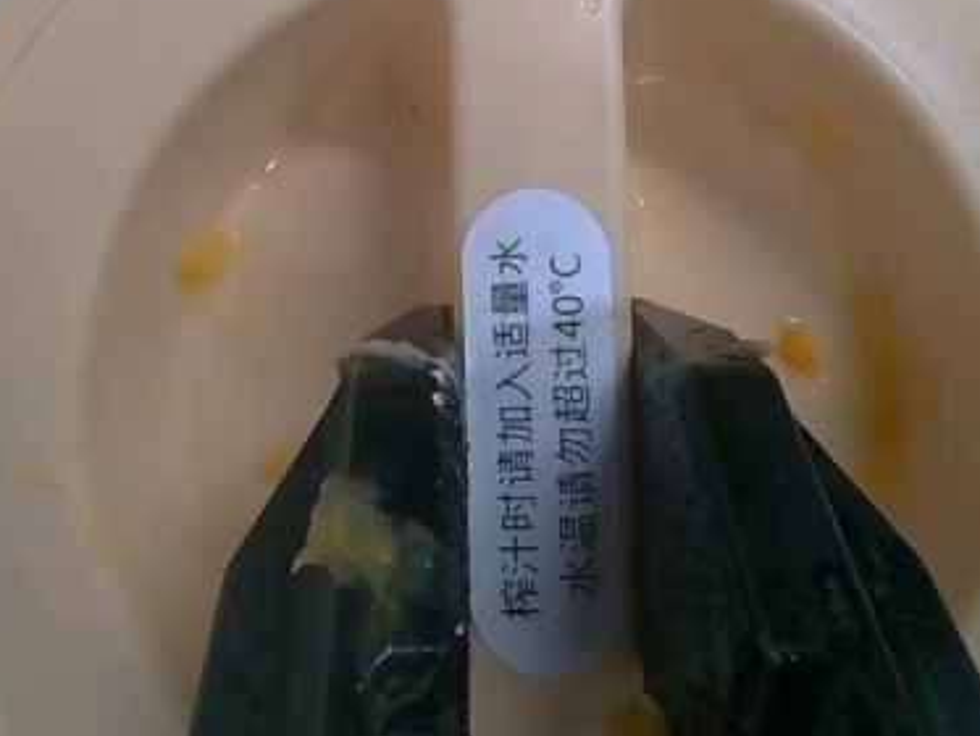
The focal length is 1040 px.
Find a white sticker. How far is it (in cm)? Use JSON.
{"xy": [542, 424], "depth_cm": 9.0}
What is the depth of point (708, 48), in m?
0.116
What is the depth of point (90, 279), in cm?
10.5
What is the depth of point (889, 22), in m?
0.109
